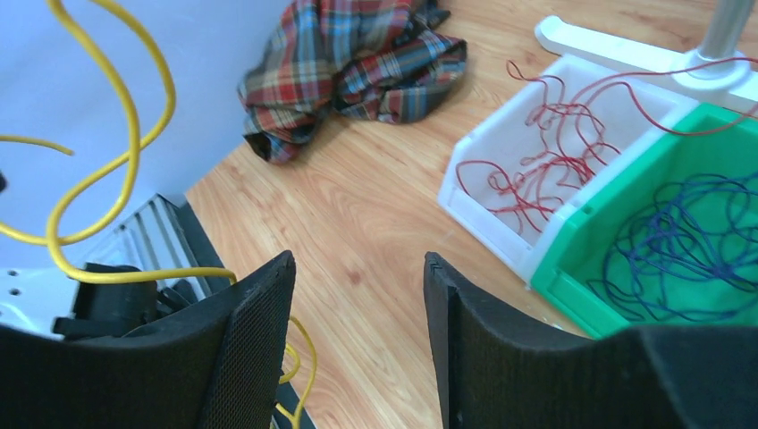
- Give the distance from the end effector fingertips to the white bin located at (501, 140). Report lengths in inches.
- 10.5 in.
